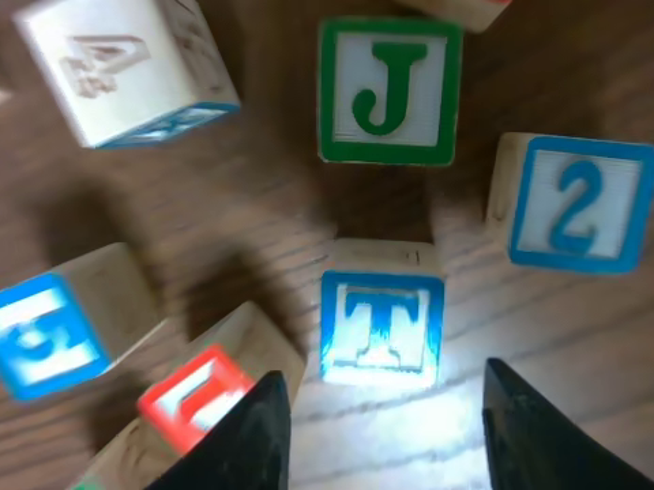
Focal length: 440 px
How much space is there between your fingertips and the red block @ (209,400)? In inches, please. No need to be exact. around 2 in
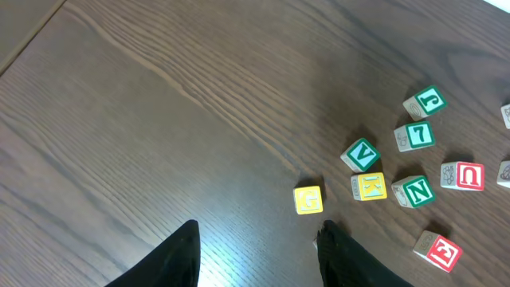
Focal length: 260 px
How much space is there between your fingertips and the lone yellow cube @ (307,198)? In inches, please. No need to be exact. around 9 in
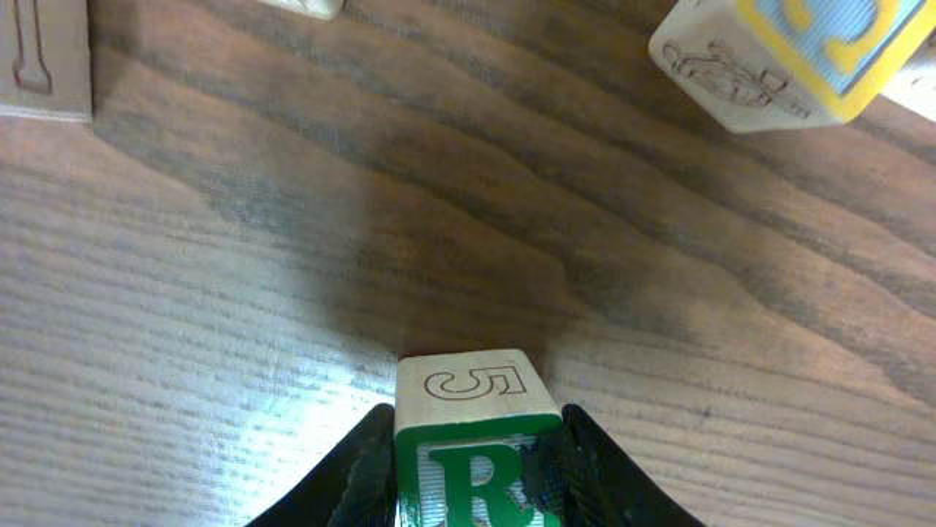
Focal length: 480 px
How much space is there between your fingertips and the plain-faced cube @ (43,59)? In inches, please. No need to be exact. around 4 in
